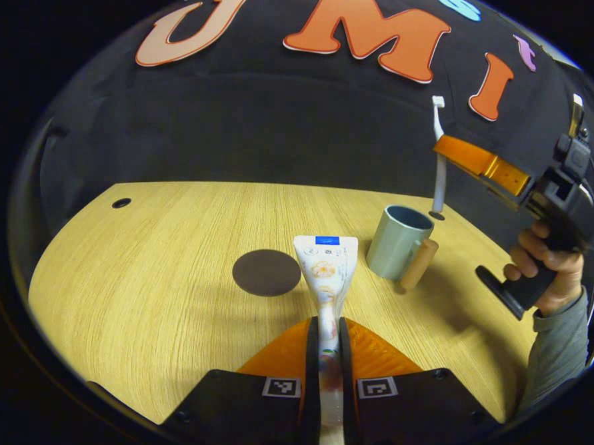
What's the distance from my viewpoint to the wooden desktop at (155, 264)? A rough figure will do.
14 in
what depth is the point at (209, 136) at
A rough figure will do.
21 in
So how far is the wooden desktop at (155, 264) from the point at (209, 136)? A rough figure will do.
16 in
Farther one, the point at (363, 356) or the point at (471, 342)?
The point at (471, 342)
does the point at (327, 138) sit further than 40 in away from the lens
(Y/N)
N
